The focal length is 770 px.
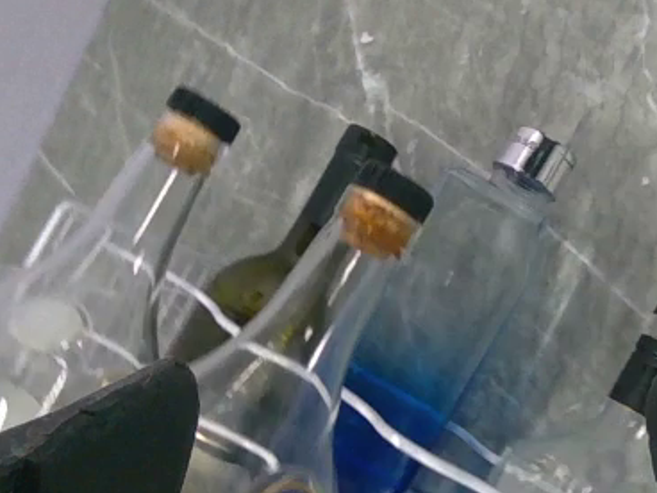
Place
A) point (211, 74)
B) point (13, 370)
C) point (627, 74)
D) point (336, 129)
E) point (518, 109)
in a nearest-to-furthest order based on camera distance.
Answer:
point (13, 370) < point (627, 74) < point (518, 109) < point (336, 129) < point (211, 74)

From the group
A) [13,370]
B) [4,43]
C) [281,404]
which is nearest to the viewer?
[281,404]

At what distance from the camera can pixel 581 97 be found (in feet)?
1.295

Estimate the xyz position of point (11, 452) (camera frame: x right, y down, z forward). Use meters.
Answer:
(-0.039, 0.026, 0.101)

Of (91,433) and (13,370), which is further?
(13,370)

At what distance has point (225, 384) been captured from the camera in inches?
10.19

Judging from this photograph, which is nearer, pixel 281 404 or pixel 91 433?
pixel 91 433

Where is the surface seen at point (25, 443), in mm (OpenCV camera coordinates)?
(-38, 25, 104)

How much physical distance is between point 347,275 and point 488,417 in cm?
15.1

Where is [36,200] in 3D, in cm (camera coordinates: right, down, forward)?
(-21.2, -3.2, 61.3)

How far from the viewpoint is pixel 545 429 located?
353mm

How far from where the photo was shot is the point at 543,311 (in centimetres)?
37.1

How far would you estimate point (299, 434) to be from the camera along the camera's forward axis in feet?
0.820

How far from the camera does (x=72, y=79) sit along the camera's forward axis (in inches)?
24.99

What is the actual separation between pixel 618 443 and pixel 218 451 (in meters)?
0.188

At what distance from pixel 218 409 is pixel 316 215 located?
0.161m

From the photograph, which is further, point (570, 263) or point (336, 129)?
point (336, 129)

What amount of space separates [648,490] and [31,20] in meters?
0.530

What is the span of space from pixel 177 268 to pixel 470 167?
20.5 centimetres

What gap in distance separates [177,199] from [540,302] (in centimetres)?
18.0

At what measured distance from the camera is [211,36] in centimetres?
56.3

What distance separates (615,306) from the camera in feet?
1.155

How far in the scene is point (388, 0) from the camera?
0.487 m
